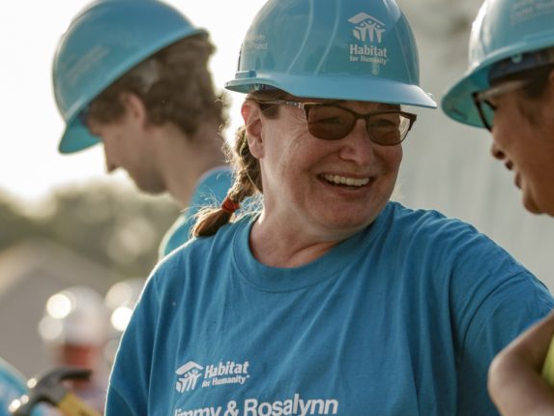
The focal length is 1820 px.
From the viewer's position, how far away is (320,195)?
128 inches

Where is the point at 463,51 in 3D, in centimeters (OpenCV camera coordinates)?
(65, -54, 643)

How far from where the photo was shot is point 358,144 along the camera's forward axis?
3213 millimetres

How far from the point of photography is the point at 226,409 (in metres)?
3.12

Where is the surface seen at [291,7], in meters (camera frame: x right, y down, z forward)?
(0.03, -0.36, 3.30)

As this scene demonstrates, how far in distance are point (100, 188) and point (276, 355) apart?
69.3m

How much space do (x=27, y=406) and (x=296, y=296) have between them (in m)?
0.92

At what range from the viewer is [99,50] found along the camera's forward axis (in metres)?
4.60

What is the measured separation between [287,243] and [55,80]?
160 centimetres

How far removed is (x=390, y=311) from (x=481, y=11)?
581mm

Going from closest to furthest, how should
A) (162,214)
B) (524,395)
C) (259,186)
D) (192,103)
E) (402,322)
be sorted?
(524,395) → (402,322) → (259,186) → (192,103) → (162,214)

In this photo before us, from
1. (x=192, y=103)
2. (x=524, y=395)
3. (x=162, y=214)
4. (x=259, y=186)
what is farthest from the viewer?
(x=162, y=214)

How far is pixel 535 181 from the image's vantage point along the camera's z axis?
2.61 m

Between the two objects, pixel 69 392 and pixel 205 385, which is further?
pixel 69 392

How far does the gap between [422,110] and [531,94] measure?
3992mm

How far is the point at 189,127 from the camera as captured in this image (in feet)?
14.7

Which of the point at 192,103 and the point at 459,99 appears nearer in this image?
the point at 459,99

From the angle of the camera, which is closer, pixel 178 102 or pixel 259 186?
pixel 259 186

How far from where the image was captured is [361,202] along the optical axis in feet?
10.5

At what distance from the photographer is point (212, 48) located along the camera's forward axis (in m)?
4.79

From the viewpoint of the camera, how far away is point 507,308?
9.76 ft

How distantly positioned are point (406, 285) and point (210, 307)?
0.42 meters

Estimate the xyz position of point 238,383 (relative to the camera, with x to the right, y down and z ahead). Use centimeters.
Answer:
(-7, 30, 314)
